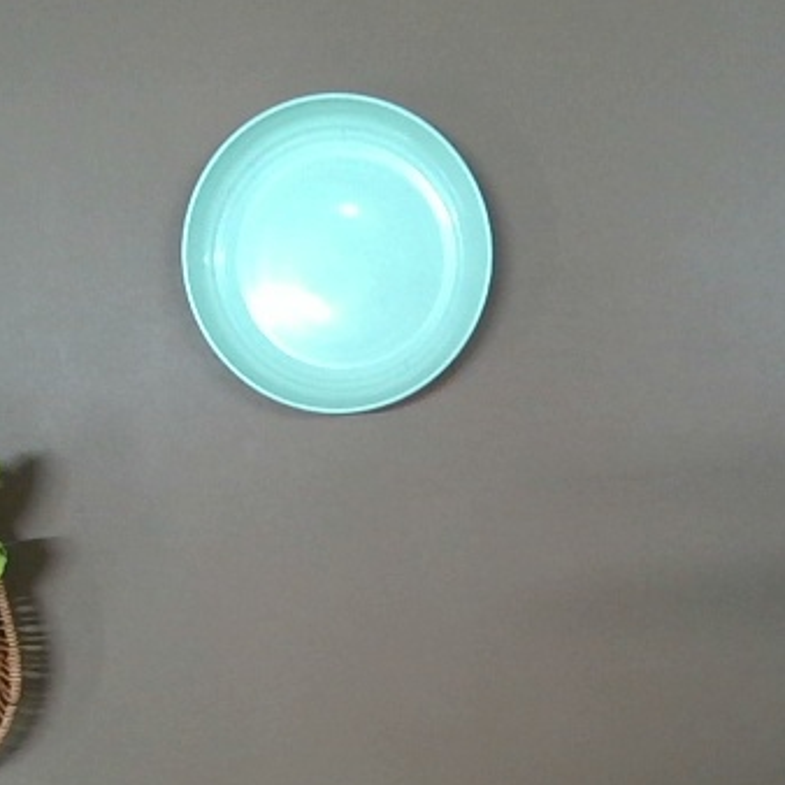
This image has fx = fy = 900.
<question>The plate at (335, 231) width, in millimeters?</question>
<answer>198 millimeters</answer>
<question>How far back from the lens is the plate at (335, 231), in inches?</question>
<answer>23.1 inches</answer>
